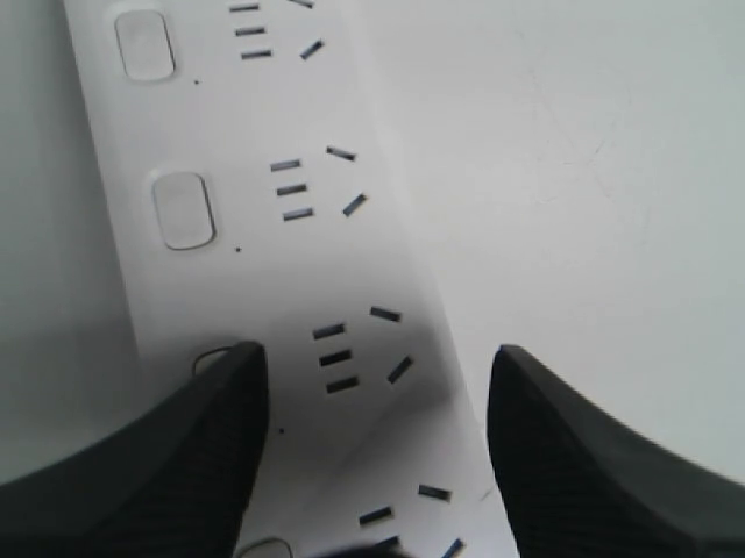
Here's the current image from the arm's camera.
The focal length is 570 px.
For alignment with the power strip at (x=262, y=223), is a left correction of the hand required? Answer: yes
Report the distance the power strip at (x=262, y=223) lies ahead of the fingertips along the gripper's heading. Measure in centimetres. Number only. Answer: 2.6
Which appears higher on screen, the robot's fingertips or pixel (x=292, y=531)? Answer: the robot's fingertips
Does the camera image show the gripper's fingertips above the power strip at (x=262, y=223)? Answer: no
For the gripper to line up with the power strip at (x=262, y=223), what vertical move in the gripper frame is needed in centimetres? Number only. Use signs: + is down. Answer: -3.4
